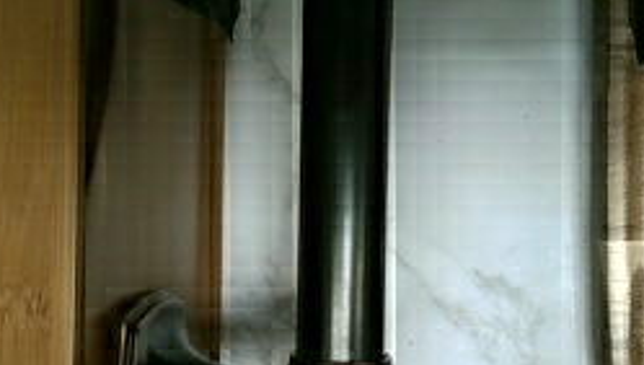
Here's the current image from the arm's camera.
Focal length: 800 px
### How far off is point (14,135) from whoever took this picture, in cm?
roughly 14.7 cm

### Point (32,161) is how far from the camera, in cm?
roughly 14.6 cm

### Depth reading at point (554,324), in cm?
roughly 26.1 cm

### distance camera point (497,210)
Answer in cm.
roughly 26.4 cm

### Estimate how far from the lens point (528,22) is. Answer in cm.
roughly 26.3 cm

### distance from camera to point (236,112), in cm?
roughly 27.2 cm

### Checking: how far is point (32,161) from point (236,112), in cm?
roughly 13.0 cm

